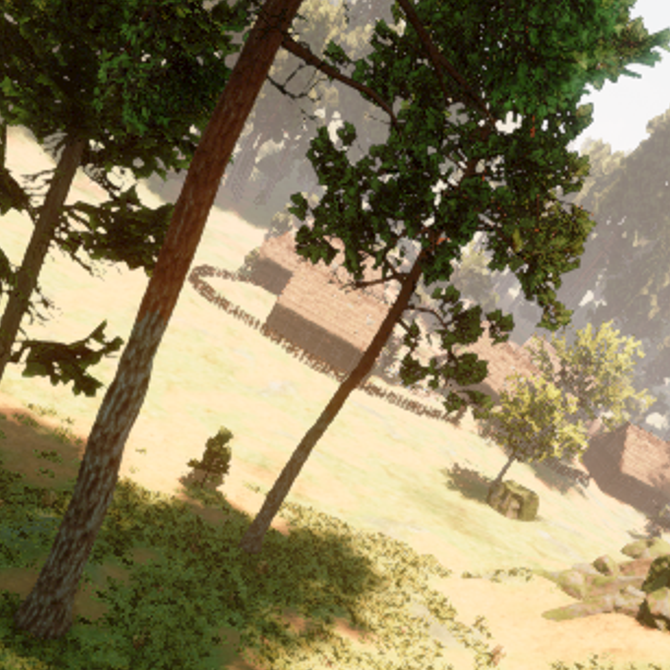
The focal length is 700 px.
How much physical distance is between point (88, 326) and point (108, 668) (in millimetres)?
33767

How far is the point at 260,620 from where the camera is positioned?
83.1 ft

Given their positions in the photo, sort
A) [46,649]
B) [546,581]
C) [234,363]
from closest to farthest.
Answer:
[46,649] → [546,581] → [234,363]

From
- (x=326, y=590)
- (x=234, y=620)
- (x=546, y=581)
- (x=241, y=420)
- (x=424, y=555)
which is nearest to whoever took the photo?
(x=234, y=620)

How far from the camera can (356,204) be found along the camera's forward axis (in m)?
25.4

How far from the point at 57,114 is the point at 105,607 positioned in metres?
16.0

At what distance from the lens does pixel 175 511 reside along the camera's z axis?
31.9m

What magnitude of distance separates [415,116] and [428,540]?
2474cm

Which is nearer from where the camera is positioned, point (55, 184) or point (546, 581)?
point (55, 184)

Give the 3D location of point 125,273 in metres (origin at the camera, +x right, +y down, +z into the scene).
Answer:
(-18.31, -4.82, 63.29)

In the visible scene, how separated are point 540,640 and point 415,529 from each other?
1217 cm

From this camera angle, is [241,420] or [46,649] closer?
[46,649]

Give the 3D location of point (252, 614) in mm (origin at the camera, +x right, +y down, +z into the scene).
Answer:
(-3192, 10813, 25576)

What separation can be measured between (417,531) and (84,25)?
97.9 ft

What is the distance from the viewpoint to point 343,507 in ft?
136

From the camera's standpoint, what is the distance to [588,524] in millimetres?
63904

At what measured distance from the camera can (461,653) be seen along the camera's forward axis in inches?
1080

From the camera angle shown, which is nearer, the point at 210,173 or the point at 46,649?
the point at 210,173

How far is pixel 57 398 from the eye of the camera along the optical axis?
38870mm

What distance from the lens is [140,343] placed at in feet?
60.6

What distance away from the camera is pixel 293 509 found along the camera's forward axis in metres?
37.4

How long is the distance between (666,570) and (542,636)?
7084mm

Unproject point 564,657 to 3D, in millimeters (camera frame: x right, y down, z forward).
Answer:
(9760, 13780, 27695)
